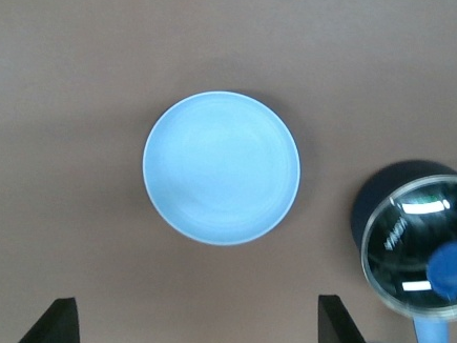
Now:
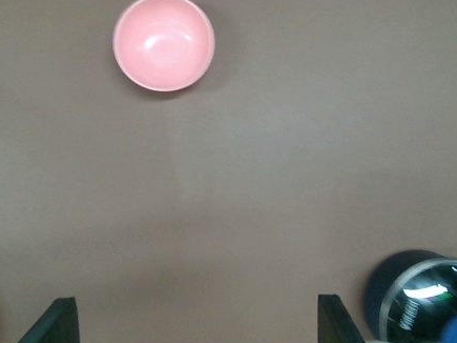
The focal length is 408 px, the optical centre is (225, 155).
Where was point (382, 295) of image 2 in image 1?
[372, 209]
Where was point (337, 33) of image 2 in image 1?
out of view
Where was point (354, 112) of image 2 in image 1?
out of view
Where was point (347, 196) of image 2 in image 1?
[349, 91]
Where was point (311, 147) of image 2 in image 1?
[311, 27]
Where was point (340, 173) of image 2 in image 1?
[345, 62]
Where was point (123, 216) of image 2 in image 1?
[88, 98]
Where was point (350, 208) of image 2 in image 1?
[351, 106]
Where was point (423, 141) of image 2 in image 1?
out of view
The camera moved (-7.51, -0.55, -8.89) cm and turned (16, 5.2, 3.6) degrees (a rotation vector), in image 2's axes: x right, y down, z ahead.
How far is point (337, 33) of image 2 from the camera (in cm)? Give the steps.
Same point in image 1: out of view, so can't triangulate
Depth by eye ~ 60.3 cm
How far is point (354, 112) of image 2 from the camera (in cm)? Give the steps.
Same point in image 1: out of view, so can't triangulate
Depth by eye ~ 60.0 cm
